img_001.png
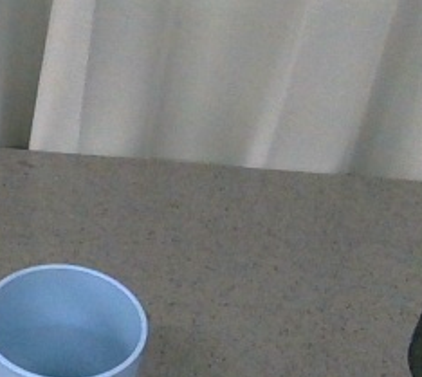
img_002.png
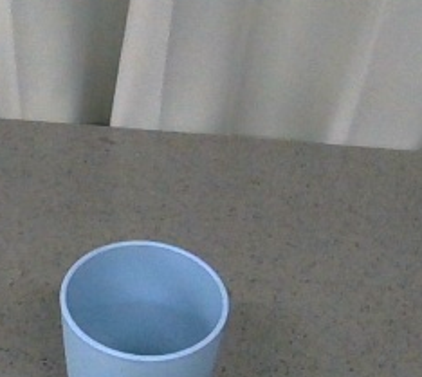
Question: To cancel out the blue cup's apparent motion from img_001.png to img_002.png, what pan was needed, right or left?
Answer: right

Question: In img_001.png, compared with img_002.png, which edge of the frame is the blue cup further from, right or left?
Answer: right

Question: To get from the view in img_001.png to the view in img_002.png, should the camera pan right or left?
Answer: left

